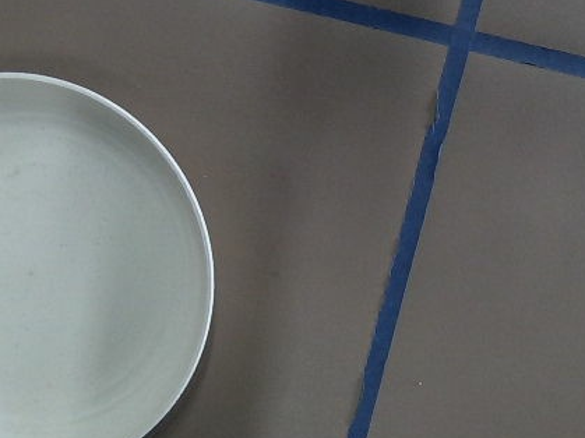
<question>Estimate the distance from the camera to the spot at pixel (x=353, y=191). Round it.</question>
<answer>Around 33 cm.</answer>
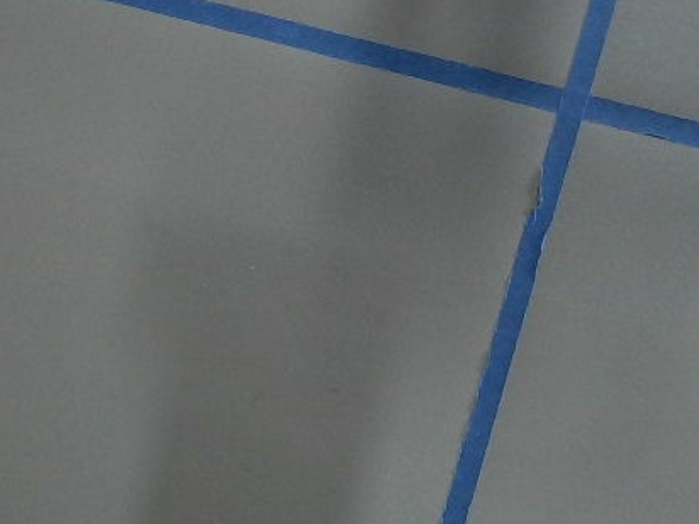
<question>Estimate the distance from the camera to the spot at pixel (x=318, y=129). Round it.</question>
<answer>Around 33 cm.</answer>
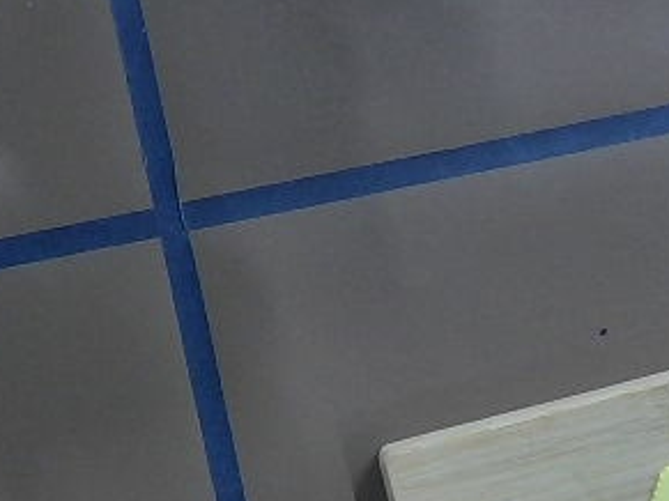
<question>Estimate the distance from the camera to the spot at pixel (x=465, y=341). Round it.</question>
<answer>Around 36 cm.</answer>
